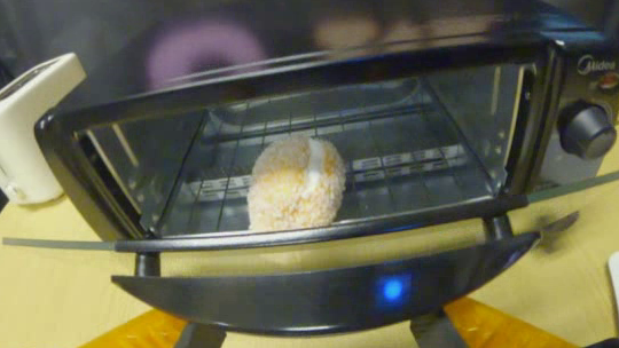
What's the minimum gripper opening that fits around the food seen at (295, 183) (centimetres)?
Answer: About 5.5 centimetres
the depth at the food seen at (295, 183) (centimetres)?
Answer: About 20.4 centimetres
